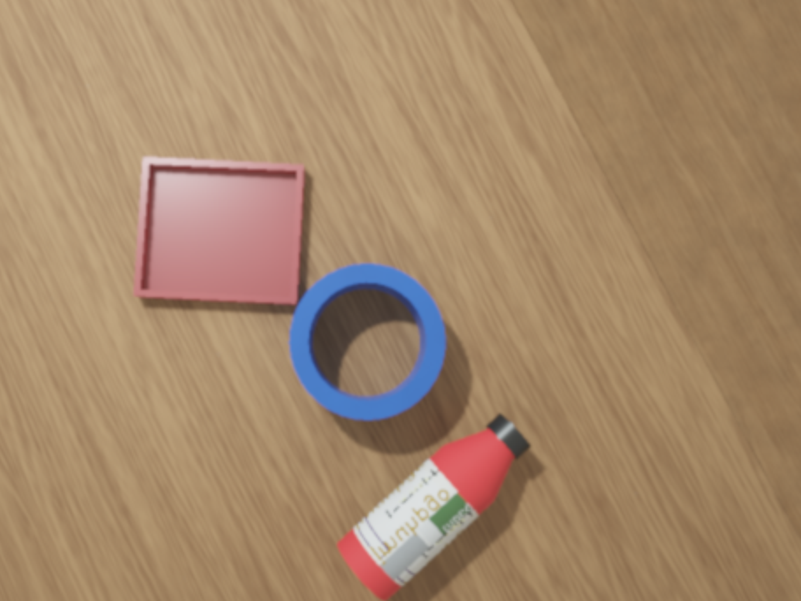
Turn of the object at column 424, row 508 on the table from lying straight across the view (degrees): 42
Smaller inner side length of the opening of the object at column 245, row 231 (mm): 89
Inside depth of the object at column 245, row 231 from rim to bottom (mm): 11
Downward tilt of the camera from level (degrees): 85
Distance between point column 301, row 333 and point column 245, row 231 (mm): 96
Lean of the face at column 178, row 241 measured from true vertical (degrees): 90
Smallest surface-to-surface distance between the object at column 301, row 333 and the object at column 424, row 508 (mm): 36
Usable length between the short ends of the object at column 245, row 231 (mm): 104
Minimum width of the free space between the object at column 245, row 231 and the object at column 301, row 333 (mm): 5
